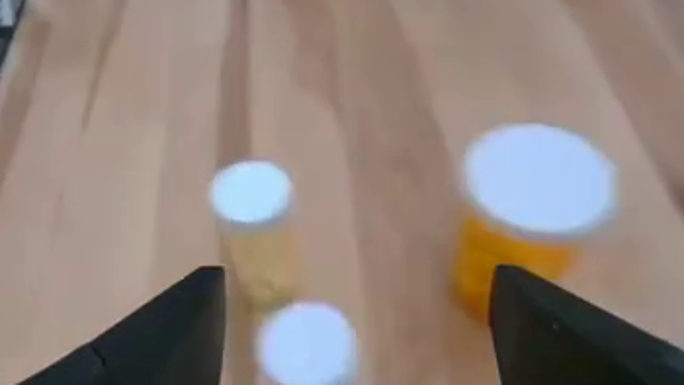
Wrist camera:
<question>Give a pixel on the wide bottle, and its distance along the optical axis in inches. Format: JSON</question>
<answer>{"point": [530, 225], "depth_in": 7.3}</answer>
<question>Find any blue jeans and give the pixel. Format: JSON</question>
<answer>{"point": null}</answer>
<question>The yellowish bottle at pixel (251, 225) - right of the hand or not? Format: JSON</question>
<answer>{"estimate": false}</answer>
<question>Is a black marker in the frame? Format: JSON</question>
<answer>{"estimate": false}</answer>
